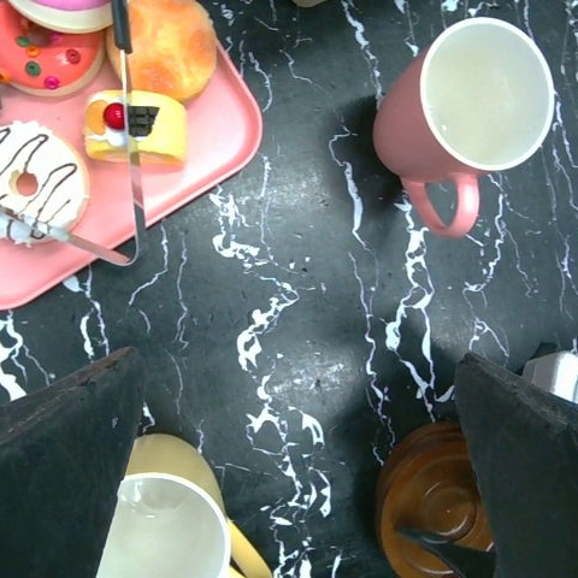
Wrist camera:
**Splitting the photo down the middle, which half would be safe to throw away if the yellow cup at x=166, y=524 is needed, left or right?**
right

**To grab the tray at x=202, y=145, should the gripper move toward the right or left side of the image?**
left

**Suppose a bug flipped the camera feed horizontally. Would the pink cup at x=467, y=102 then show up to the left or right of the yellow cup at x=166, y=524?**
left

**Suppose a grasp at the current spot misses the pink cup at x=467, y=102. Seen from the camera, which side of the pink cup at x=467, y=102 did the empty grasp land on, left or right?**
left

